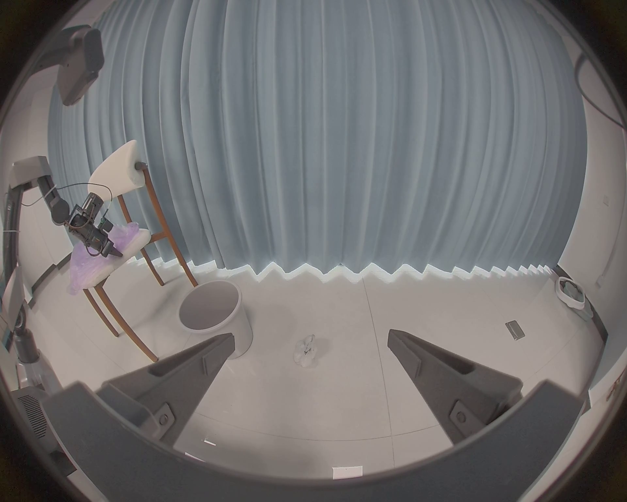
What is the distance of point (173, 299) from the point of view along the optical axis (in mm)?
764

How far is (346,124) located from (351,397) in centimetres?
100.2

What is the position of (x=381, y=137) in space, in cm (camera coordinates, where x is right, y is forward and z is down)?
(28.1, 58.5, -47.2)

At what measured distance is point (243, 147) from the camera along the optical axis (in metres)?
0.65

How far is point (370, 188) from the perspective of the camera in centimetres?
66.0

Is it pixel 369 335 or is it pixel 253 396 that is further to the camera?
pixel 369 335

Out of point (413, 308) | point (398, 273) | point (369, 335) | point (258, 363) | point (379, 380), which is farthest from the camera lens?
point (398, 273)

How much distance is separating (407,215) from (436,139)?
37.6cm

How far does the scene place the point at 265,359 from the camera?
21.58 inches

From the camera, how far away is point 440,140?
55.1 cm

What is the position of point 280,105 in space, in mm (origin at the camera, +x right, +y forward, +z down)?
(-132, 529, -578)

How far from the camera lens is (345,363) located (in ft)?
1.74

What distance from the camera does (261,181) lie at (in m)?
0.77

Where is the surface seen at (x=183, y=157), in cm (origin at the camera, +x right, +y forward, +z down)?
(-66.3, 65.1, -48.0)

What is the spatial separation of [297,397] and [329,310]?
385 millimetres

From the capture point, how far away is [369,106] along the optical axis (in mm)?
499

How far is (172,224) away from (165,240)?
0.22 meters

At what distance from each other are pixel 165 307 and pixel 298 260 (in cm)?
81.0

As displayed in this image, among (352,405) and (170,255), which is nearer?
(352,405)

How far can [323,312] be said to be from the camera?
73.5 centimetres

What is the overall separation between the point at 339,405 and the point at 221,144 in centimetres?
114.3

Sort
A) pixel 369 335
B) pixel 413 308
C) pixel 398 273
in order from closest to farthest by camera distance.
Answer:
pixel 369 335, pixel 413 308, pixel 398 273
